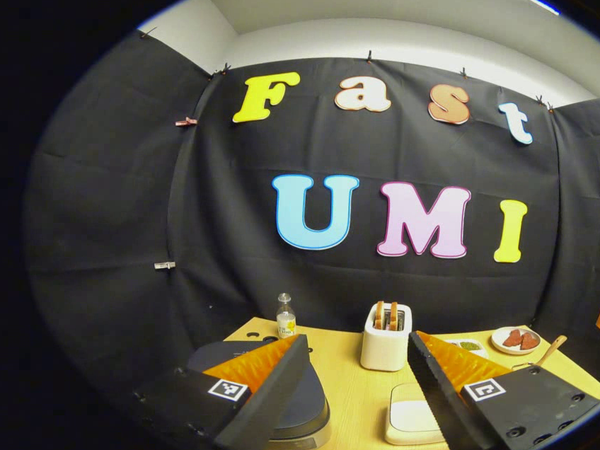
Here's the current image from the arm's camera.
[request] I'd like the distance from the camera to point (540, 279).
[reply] Roughly 47.4 cm from the viewpoint.
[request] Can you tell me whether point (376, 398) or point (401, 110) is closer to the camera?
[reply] That would be point (376, 398).
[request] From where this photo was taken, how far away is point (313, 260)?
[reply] The depth is 82.9 cm.
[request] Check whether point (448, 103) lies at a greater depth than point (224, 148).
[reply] No.
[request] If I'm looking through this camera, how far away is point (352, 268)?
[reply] 78.3 cm.
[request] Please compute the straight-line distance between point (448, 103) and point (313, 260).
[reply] About 92.2 cm.
